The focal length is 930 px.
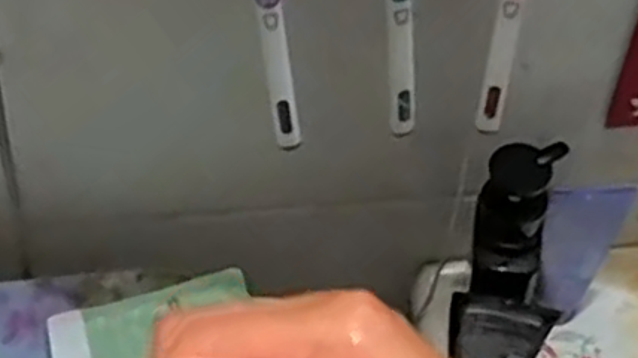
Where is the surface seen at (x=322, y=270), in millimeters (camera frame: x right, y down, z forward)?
(4, 91, 922)

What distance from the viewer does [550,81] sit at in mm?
664

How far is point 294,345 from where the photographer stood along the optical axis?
0.843 ft

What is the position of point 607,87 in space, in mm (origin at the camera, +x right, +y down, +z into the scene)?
(210, -67, 667)

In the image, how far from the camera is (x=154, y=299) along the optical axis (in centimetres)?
66.6

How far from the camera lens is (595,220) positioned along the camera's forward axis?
696mm

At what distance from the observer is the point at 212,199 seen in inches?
34.29

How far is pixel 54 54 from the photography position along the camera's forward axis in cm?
71.0

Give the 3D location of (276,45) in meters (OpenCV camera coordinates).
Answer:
(-0.021, -0.068, 0.471)

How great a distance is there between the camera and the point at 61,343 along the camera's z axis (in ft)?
2.056

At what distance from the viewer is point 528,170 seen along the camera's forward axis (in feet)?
1.998

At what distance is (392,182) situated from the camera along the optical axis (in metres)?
0.823

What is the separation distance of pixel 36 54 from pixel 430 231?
374 millimetres

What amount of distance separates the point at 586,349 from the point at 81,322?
418 mm
